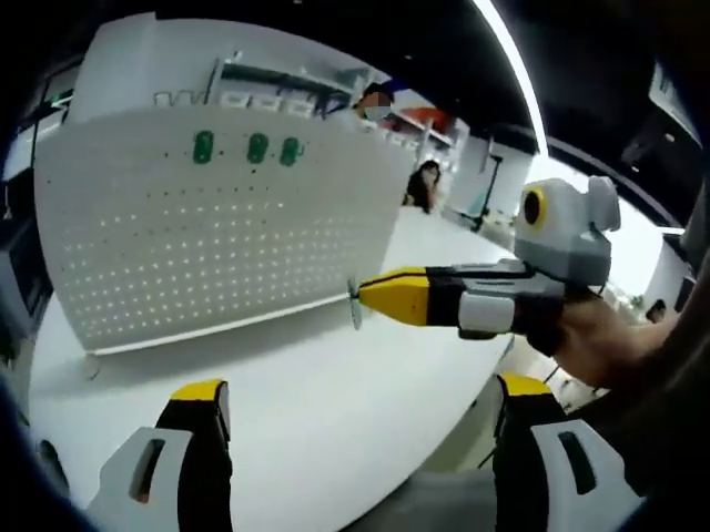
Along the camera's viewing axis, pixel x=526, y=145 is 3.761 metres out.
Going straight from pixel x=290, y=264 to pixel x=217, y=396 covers 0.356 metres.
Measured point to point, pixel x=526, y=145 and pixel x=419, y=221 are 4.735 metres apart.
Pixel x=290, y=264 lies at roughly 0.421 metres from the camera.
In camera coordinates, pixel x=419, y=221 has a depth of 1.568 metres.
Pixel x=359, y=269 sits 0.560 metres from the camera.
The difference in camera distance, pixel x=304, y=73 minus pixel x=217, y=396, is 1.603 metres.
